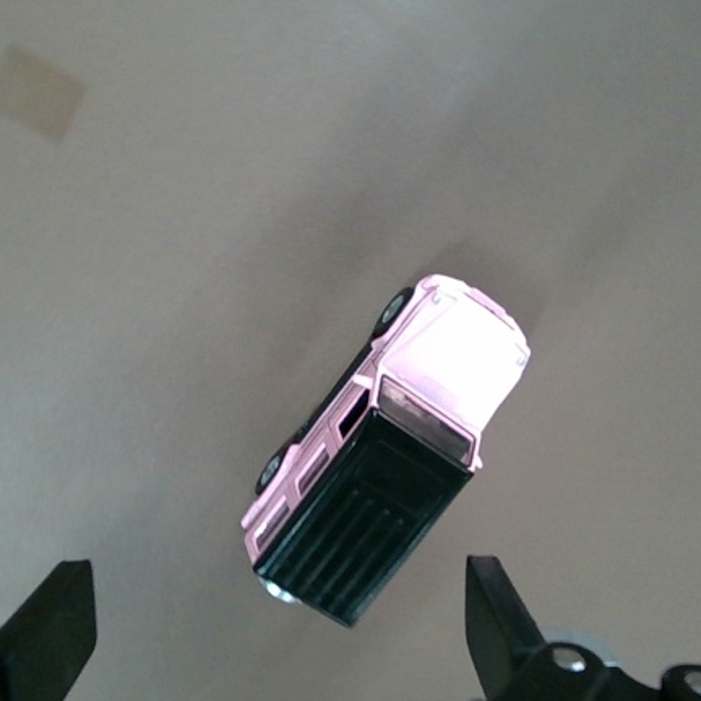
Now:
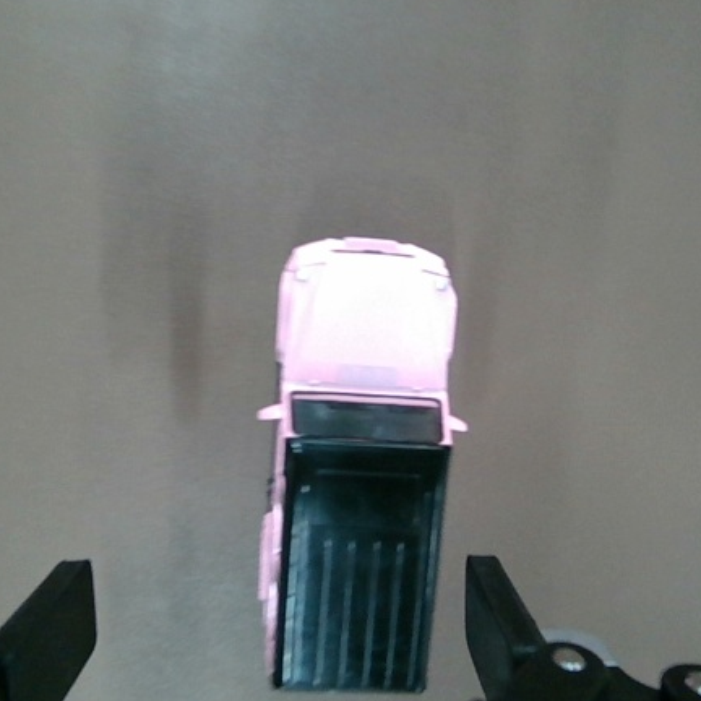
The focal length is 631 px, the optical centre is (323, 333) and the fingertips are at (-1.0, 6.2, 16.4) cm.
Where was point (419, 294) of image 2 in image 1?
[504, 359]
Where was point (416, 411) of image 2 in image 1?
[457, 436]
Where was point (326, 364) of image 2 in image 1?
[416, 369]
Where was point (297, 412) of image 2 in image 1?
[382, 391]
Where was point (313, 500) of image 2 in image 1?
[363, 459]
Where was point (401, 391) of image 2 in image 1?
[454, 417]
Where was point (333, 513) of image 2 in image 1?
[371, 476]
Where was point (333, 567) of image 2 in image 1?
[347, 508]
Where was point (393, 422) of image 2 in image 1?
[440, 435]
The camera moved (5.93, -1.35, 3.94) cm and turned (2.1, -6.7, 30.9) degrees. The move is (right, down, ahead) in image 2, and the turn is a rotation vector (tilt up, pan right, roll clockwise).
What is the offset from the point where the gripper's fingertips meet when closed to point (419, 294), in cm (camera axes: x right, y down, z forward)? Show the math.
In image 1: (504, 359)
Lens distortion: small
With the camera's turn undone = (504, 359) rotated by (-2.1, 6.7, -30.9) degrees = (576, 262)
Parallax in x = 576 − 419 = 157 px
Pixels from centre = 576 − 323 = 253 px
Depth = (focal length × move right − pixels from centre × move ahead) / parallax = (631 × 5.93 − 253 × 3.94) / 157 = (3741.83 − 996.82) / 157 = 2745.01 / 157 = 17.5 cm
Right of the camera = (x − centre x) × depth / focal length = (419 − 323) × 17.5 / 631 = 2.7 cm
Down from the camera = (y − centre y) × depth / focal length = (294 − 333) × 17.5 / 631 = -1.1 cm
Offset = (right, down, depth) − fingertips = (2.7, -1.1, 17.5) − (-1.0, 6.2, 16.4) = (3.7, -7.3, 1.1) cm
If I closed now, would that point be between the fingertips? no
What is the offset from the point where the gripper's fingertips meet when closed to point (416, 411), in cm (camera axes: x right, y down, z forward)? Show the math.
In image 1: (457, 436)
Lens distortion: small
With the camera's turn undone = (457, 436) rotated by (-2.1, 6.7, -30.9) degrees = (576, 356)
Parallax in x = 576 − 416 = 160 px
Pixels from centre = 576 − 323 = 253 px
Depth = (focal length × move right − pixels from centre × move ahead) / parallax = (631 × 5.93 − 253 × 3.94) / 160 = (3741.83 − 996.82) / 160 = 2745.01 / 160 = 17.2 cm
Right of the camera = (x − centre x) × depth / focal length = (416 − 323) × 17.2 / 631 = 2.5 cm
Down from the camera = (y − centre y) × depth / focal length = (411 − 333) × 17.2 / 631 = 2.1 cm
Offset = (right, down, depth) − fingertips = (2.5, 2.1, 17.2) − (-1.0, 6.2, 16.4) = (3.5, -4.1, 0.8) cm
If I closed now, would that point be between the fingertips? no
